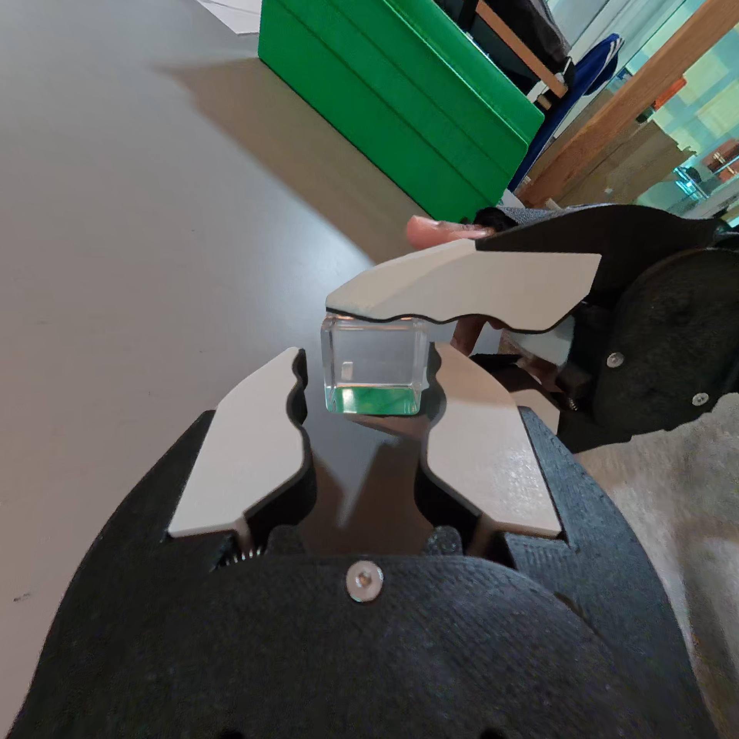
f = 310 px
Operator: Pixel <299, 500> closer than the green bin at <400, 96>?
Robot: yep
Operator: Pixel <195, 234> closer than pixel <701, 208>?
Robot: yep
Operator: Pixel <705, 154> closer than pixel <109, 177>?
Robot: nope
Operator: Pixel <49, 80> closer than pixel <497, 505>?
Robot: nope
